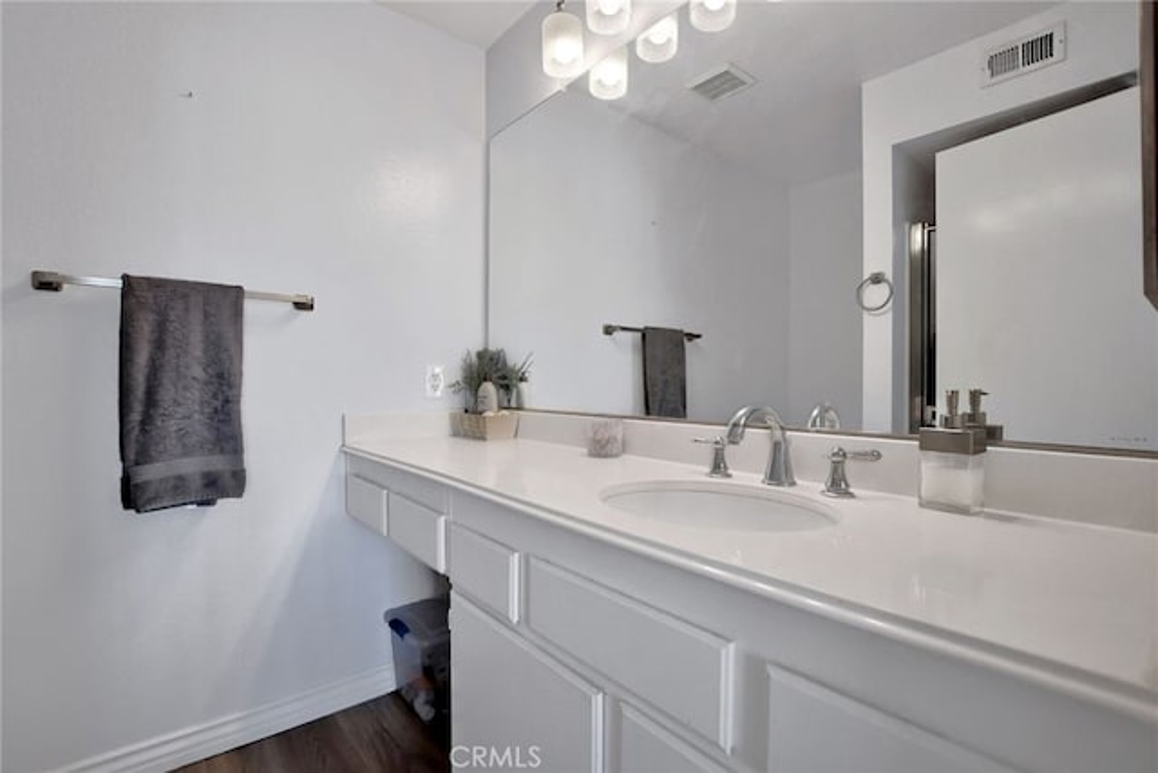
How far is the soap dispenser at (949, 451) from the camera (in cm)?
76.9
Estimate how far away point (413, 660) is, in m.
1.617
